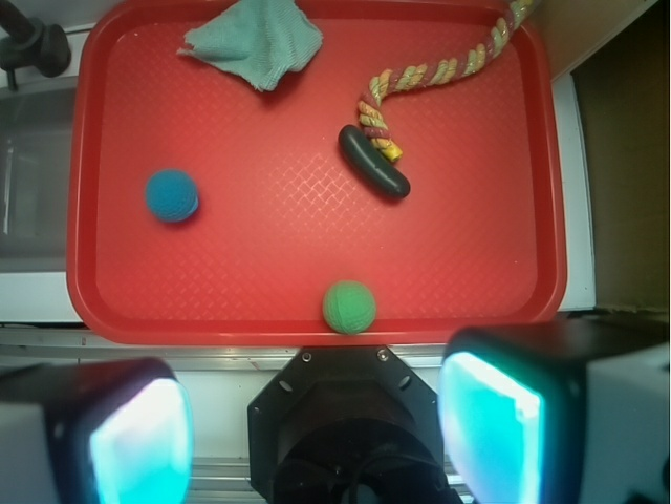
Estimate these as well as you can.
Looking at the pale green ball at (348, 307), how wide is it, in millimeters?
Approximately 39mm.
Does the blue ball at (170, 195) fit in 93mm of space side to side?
yes
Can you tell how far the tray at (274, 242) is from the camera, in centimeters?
About 28.0cm.
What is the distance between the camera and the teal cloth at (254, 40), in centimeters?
27.3cm.
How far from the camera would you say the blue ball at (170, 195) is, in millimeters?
Maybe 250mm.
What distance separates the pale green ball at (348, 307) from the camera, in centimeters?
It's roughly 24.6cm from the lens.
